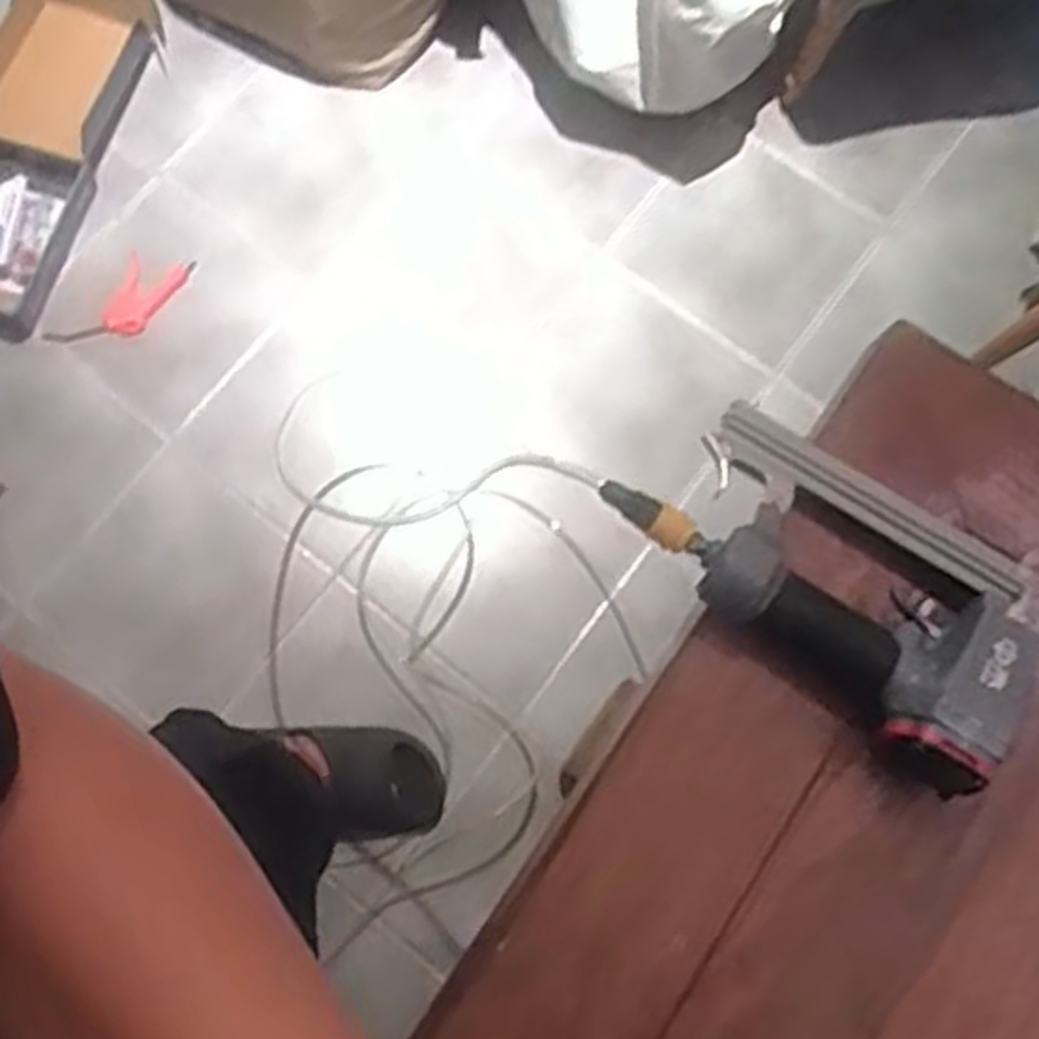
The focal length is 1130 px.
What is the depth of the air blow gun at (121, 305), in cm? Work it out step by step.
Endpoints: (42, 338), (194, 260)
Actual size ≈ 24.4 cm
Apparent size = sqrt((194 - 42)^2 + (338 - 260)^2) = 171 px
Distance from the camera = focal length * actual size / apparent size = 1130 * 24.4 / 171 = 161.2 cm
